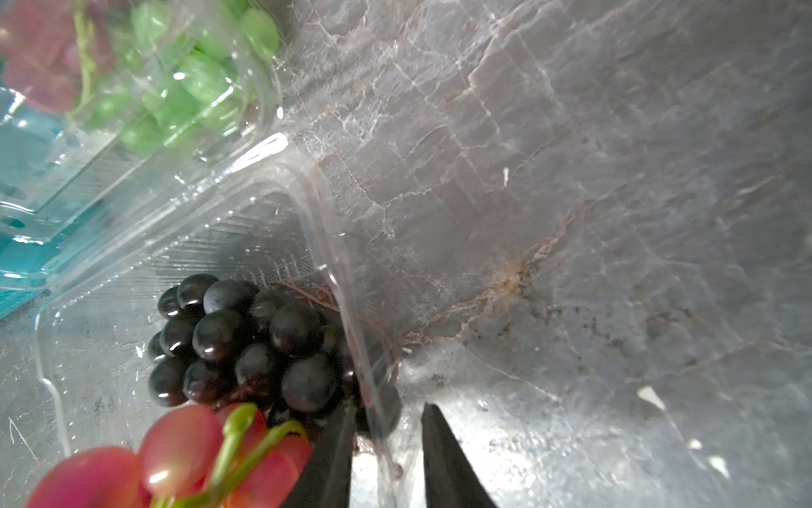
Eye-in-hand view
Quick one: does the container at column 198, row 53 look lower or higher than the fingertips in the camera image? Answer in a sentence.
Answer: In the camera image, the container at column 198, row 53 appears higher than the fingertips.
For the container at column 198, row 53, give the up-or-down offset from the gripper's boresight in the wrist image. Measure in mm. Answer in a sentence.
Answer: On the wrist cam picture, the container at column 198, row 53 is away from where the fingers aim, vertically, by 105 millimetres up.
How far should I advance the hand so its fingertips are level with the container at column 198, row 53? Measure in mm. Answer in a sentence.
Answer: Along the tool axis, the container at column 198, row 53 sits beyond the tool tip by 77 millimetres.
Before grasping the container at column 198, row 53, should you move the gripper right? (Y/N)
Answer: N
